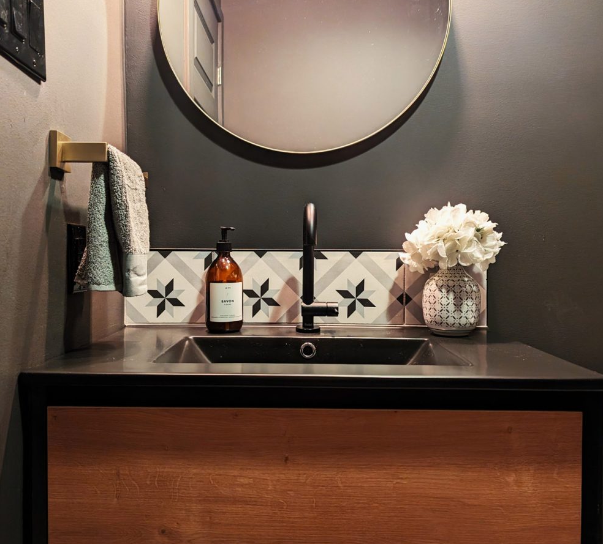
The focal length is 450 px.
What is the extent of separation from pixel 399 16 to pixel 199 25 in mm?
522

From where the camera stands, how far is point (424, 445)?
681 millimetres

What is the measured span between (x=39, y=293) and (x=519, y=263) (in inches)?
43.7

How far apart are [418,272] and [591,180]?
0.51m

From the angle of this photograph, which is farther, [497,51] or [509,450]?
[497,51]

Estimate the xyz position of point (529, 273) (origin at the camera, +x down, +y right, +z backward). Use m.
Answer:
(0.00, 0.60, -1.18)

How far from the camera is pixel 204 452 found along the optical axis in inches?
27.0

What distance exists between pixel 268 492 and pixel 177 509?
139 mm

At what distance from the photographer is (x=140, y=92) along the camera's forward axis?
46.8 inches

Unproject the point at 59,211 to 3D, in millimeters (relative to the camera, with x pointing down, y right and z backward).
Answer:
(-114, -453, -842)

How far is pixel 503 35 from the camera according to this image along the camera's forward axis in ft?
3.84

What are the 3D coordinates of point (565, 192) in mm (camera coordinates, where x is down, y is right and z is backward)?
(-210, 694, -1177)

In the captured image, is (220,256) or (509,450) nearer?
(509,450)

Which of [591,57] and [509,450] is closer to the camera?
[509,450]

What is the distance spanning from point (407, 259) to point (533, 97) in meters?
0.56

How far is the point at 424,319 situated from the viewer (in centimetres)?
116

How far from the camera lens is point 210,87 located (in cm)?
118

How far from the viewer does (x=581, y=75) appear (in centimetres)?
117

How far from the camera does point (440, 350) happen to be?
0.96 metres

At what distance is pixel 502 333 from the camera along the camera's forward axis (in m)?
1.18

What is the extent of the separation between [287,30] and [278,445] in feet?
3.32
